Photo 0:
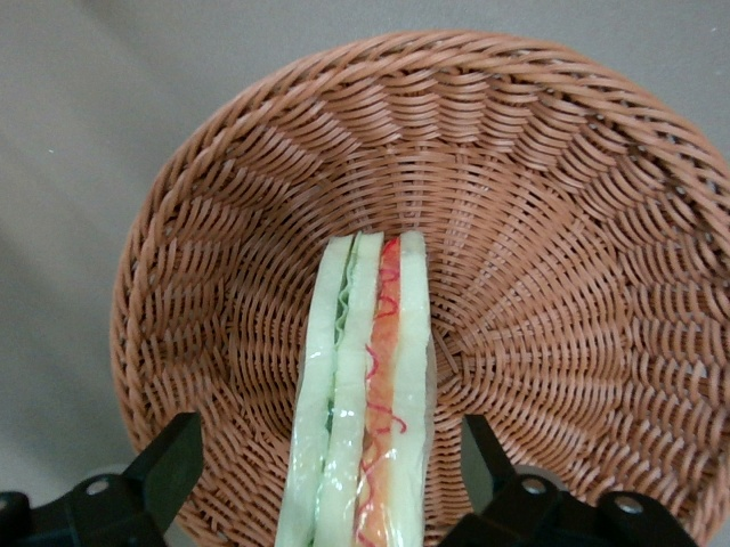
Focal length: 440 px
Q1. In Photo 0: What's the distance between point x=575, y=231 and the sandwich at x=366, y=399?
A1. Approximately 131 mm.

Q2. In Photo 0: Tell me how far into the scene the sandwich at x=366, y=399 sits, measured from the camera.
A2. Approximately 166 mm.

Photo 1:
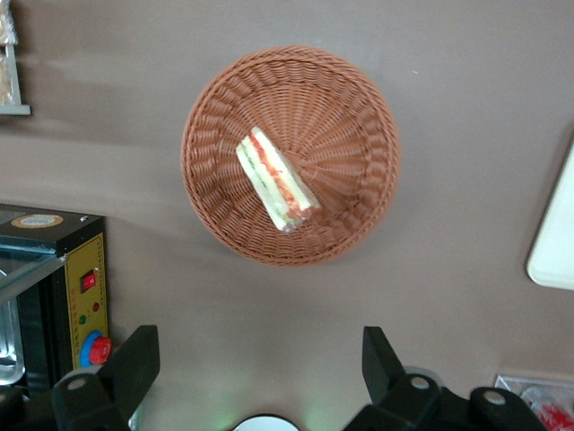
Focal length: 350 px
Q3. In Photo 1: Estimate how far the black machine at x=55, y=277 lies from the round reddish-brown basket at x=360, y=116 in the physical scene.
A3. Approximately 454 mm.

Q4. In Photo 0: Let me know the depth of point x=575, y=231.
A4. Approximately 214 mm.

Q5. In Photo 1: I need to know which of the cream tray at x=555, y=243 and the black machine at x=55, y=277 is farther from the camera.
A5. The cream tray.

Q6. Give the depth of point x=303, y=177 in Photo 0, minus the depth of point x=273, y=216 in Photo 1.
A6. -206 mm.

